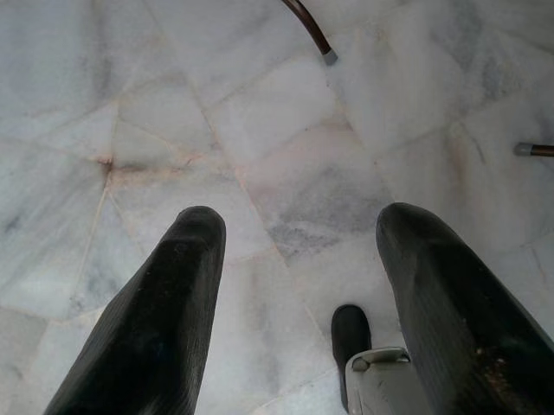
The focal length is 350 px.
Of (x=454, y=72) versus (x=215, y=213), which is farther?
(x=454, y=72)

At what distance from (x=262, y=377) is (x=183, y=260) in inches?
25.62

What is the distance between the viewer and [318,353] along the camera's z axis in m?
0.650

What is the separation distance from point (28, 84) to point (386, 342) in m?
0.899

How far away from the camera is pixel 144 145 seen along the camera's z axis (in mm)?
716

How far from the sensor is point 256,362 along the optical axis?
64.9 cm

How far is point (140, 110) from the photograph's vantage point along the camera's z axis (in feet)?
2.387

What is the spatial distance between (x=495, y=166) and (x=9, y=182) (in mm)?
982

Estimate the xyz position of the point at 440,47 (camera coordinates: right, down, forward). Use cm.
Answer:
(33.6, -34.1, 74.4)

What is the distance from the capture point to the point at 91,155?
71.7cm

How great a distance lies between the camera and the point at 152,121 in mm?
723

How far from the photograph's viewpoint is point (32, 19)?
0.779 meters

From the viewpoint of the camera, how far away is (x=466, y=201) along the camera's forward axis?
2.269 feet

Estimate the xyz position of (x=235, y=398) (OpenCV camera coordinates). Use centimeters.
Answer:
(-8.3, 34.7, 64.1)

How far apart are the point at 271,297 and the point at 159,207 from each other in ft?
0.921

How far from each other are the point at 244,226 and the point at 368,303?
0.275 m

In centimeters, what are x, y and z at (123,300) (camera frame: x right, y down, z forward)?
(-2.7, 1.6, 6.0)

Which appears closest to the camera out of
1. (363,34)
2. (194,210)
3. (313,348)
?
(194,210)

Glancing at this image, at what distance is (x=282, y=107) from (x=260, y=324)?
1.409 feet

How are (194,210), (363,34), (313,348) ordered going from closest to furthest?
(194,210) → (313,348) → (363,34)

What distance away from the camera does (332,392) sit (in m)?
0.640

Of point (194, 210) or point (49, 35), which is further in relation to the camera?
point (49, 35)

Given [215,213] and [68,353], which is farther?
[68,353]
